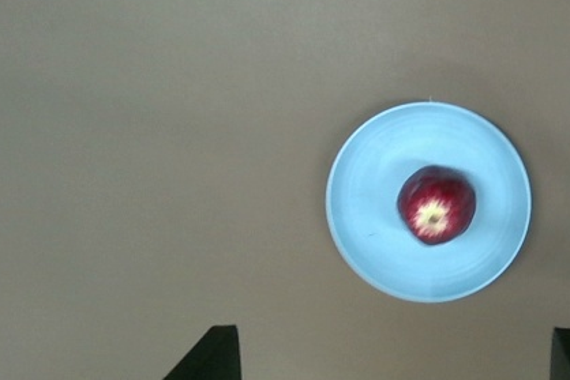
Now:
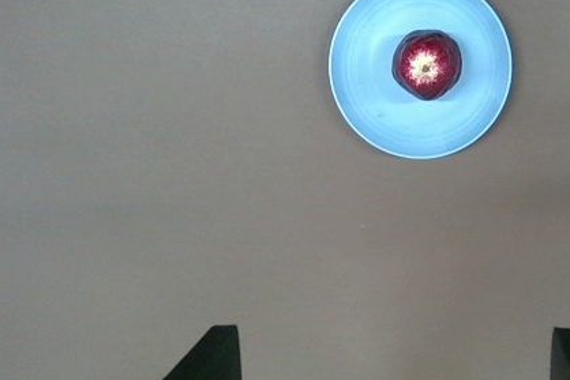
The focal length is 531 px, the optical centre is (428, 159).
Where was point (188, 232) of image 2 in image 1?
[130, 293]
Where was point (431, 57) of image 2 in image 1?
[443, 210]
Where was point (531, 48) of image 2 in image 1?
[552, 211]
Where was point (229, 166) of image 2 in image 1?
[195, 239]
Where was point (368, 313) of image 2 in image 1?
out of view
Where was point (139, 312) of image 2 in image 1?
[50, 362]
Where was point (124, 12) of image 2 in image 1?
[131, 48]
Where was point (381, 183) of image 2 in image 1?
[352, 303]
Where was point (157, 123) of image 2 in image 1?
[131, 171]
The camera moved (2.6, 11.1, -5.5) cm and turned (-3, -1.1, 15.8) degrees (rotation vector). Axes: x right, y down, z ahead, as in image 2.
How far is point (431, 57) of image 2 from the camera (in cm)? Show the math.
Same point in image 1: (443, 210)
Lens distortion: small
Corrected for the turn = (443, 210) rotated by (3, 1.1, -15.8) degrees = (463, 175)
Shift in y = 175 − 57 = 118 px
Pixels from centre = 175 − 159 = 16 px
Depth = (focal length × move down − pixels from centre × move ahead) / shift = (531 × 11.1 − 16 × (-5.5)) / 118 = (5894.1 − (-88)) / 118 = 5982.1 / 118 = 50.7 cm
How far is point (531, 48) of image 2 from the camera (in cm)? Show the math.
Same point in image 1: (552, 211)
Lens distortion: small
Corrected for the turn = (552, 211) rotated by (3, 1.1, -15.8) degrees = (568, 146)
Shift in y = 146 − 48 = 98 px
Pixels from centre = 146 − 159 = -13 px
Depth = (focal length × move down − pixels from centre × move ahead) / shift = (531 × 11.1 − (-13) × (-5.5)) / 98 = (5894.1 − 71.5) / 98 = 5822.6 / 98 = 59.4 cm
